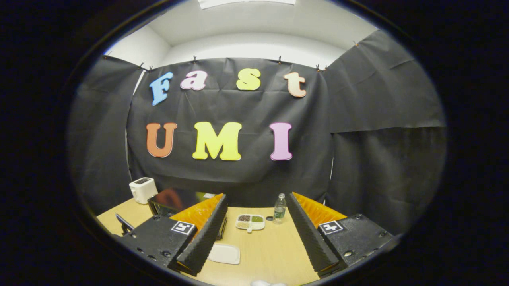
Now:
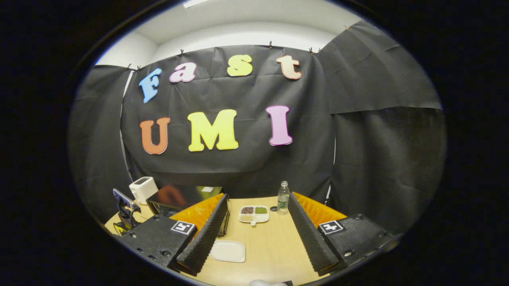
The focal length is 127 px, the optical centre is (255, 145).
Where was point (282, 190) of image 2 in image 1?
[279, 202]
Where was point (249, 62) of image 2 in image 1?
[258, 77]
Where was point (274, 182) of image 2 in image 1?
[272, 194]
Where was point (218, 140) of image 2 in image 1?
[221, 150]
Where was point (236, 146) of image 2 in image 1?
[238, 158]
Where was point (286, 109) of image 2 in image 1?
[289, 126]
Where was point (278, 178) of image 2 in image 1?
[276, 191]
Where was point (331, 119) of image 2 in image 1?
[330, 138]
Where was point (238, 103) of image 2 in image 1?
[244, 117]
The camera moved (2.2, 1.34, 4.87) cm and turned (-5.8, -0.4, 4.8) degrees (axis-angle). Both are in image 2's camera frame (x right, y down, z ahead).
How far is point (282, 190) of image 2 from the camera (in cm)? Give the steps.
Match in image 1: (279, 202)
Lens distortion: too large to triangulate
Depth: about 58.0 cm
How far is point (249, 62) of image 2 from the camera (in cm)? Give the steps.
Match in image 1: (258, 77)
Lens distortion: too large to triangulate
Depth: about 82.5 cm
